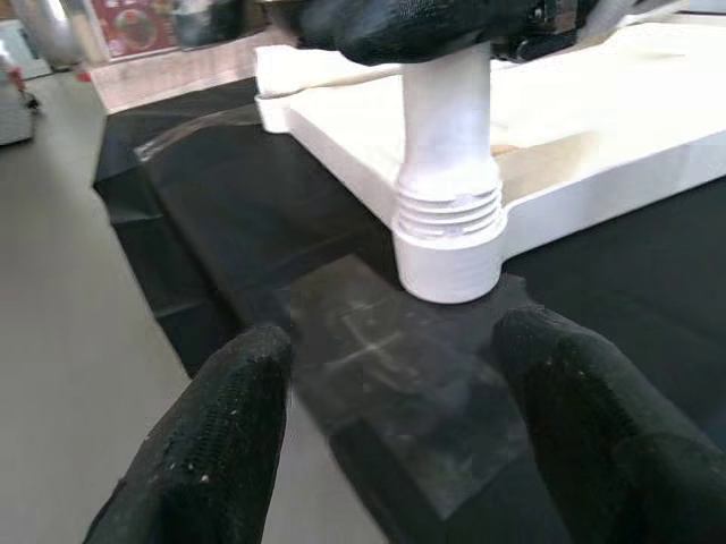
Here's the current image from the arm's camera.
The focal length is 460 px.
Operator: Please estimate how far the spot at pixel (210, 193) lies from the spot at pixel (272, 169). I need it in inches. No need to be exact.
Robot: Around 2 inches
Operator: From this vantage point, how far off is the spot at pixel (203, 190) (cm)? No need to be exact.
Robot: Around 39 centimeters
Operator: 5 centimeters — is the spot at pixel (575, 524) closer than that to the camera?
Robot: No
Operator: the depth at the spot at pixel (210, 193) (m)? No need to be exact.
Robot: Around 0.38 meters
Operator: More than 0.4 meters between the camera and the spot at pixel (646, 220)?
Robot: No
